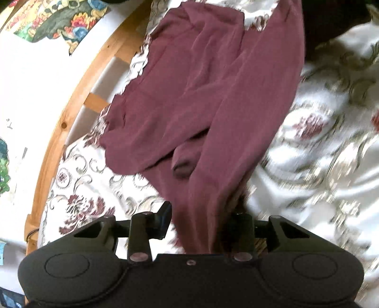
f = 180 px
At what distance from the camera does pixel 167,44 appear?
A. 2.623 metres
B. 0.354 metres
C. 0.690 metres
D. 1.345 metres
B
What's the z-distance of pixel 144,148 from the camera?
A. 0.292 metres
B. 0.634 metres
A
Distance from camera to pixel 201,43: does it exceed 0.2 metres?
A. Yes
B. No
A
Pixel 174,286: less than 0.1 metres from camera?
A. Yes
B. No
A
How far into the scene is pixel 251,253, counting from the camera?
A. 0.120 metres
B. 0.062 metres
B
Along the viewing direction, how far away is pixel 236,46?
A. 0.252 metres
B. 0.094 metres
C. 0.154 metres
A
What's the distance between pixel 201,43 and pixel 236,46?
A. 0.241 metres
B. 0.076 metres
C. 0.135 metres
B
